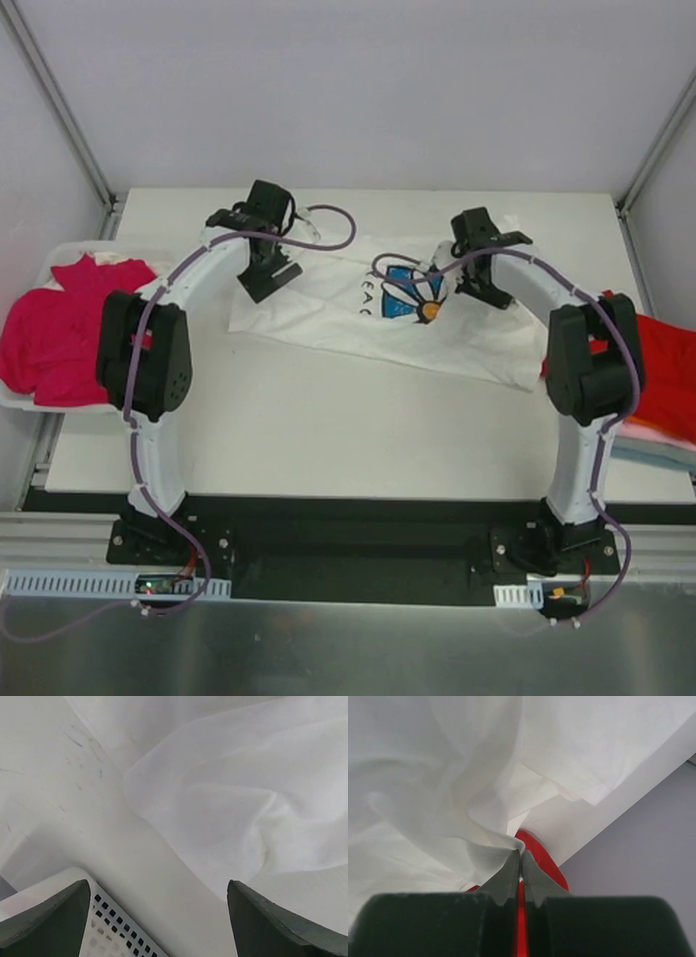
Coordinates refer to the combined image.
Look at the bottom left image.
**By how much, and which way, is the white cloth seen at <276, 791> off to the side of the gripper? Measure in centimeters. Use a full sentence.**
Lining my fingers up with the white cloth seen at <276, 791> takes a sideways move of 7.2 centimeters to the right.

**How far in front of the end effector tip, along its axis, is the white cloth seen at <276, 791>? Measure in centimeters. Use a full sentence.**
In the gripper's forward direction, the gap from the tips to the white cloth seen at <276, 791> measures 6.5 centimeters.

